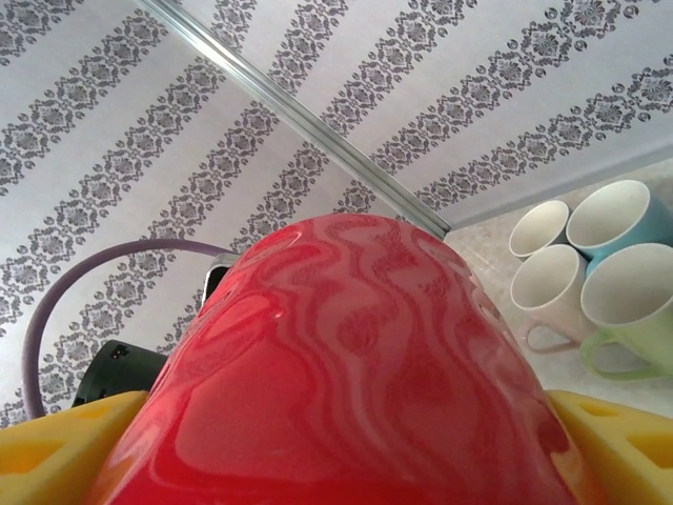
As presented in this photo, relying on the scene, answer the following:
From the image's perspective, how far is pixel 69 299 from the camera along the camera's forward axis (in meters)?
0.678

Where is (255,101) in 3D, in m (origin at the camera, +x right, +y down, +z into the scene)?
(-0.170, -0.324, 0.860)

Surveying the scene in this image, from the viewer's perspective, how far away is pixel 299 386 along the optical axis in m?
0.065

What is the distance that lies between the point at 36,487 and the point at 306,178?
844 mm

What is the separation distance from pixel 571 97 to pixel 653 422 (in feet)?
2.019

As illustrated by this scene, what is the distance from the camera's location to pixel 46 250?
675 mm

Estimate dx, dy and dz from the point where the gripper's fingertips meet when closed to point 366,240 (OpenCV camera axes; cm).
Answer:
(0.6, -3.9, 0.5)

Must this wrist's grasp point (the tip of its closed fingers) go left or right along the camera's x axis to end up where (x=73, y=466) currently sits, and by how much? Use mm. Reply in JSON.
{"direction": "left", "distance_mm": 47}

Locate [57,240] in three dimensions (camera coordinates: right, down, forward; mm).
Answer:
(-466, -28, 683)

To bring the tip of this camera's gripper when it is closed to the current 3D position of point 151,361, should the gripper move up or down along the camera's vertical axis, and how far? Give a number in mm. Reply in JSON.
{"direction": "down", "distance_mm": 34}

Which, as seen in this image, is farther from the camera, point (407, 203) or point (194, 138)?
point (407, 203)

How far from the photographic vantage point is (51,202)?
27.05 inches

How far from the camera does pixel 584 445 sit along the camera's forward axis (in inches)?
3.10

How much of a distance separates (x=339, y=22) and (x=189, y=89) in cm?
33.3

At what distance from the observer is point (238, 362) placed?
0.069 metres

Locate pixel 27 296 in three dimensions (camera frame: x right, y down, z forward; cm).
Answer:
(-49.5, 6.3, 65.6)

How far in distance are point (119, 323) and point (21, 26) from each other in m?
0.538

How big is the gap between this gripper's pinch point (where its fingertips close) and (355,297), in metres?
0.031

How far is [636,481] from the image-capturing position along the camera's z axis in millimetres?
67

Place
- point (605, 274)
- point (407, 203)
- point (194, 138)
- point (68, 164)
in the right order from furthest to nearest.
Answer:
point (407, 203) → point (194, 138) → point (68, 164) → point (605, 274)

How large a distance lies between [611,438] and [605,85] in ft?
1.985

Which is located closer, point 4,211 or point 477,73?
point 477,73

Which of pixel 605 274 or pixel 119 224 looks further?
pixel 119 224

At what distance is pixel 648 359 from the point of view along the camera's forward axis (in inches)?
13.84

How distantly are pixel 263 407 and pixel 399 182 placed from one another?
90.0 cm

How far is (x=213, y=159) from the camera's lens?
0.809 m

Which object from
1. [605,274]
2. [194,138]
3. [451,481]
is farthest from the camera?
[194,138]
